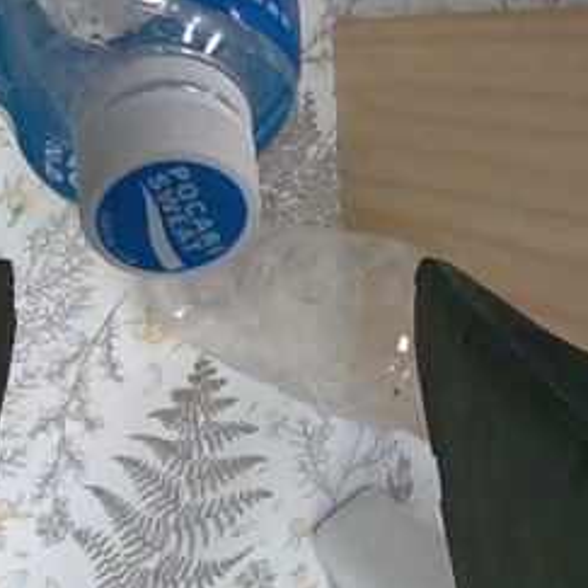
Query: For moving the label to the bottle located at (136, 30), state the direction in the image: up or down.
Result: Up.
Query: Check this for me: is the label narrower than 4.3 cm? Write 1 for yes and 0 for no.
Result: 1
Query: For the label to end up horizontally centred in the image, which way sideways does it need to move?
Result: Right.
